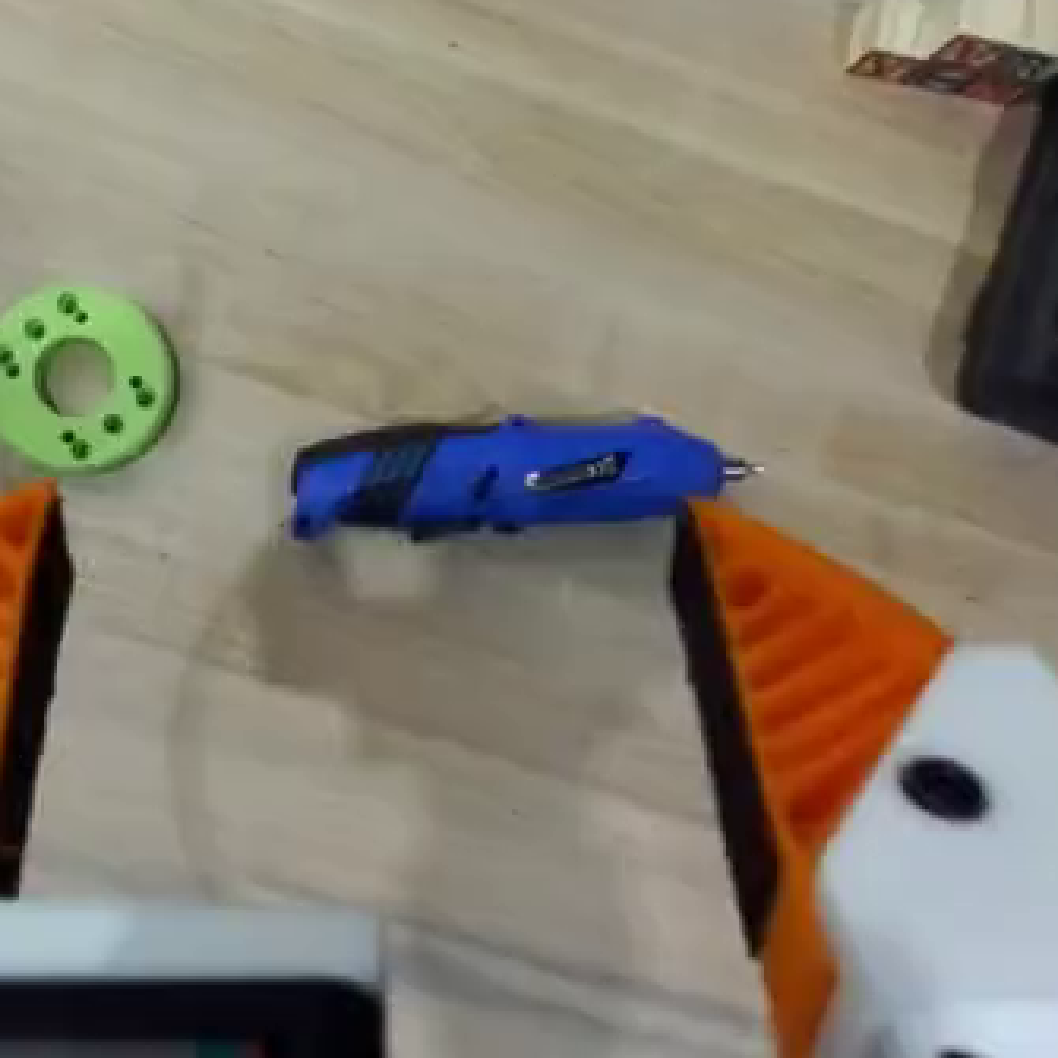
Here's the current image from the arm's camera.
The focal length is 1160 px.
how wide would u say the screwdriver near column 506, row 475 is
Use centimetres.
Approx. 5.1 centimetres
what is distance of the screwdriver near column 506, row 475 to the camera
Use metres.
Approx. 0.522 metres
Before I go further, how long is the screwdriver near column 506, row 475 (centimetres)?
Approx. 20.1 centimetres
